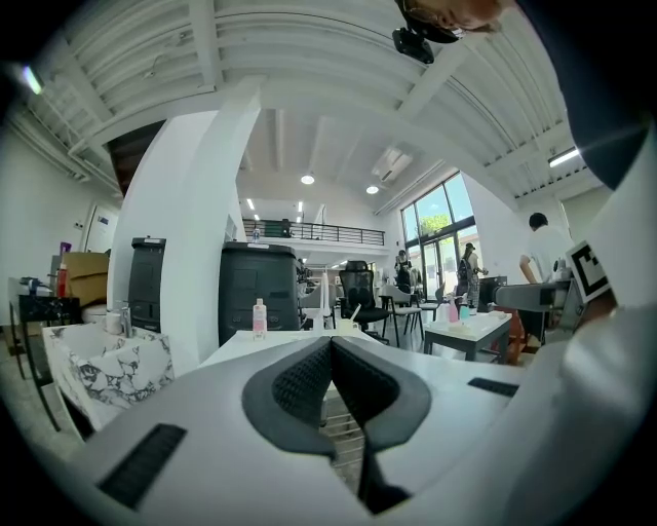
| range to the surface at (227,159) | 2 feet. |
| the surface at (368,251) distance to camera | 23 feet. |
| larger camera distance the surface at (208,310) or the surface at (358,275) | The surface at (358,275). |
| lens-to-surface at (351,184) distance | 22 feet. |
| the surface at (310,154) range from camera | 18 feet. |
